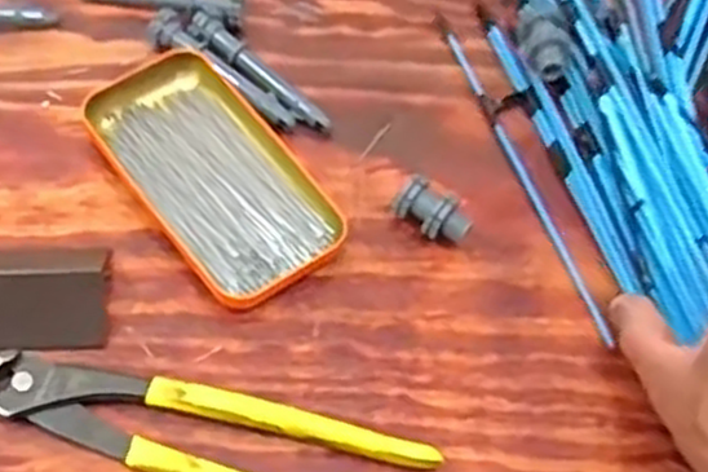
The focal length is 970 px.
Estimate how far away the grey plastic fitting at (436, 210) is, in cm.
48.4
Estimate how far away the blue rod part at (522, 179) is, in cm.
51.0
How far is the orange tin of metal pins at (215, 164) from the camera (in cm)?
48.6
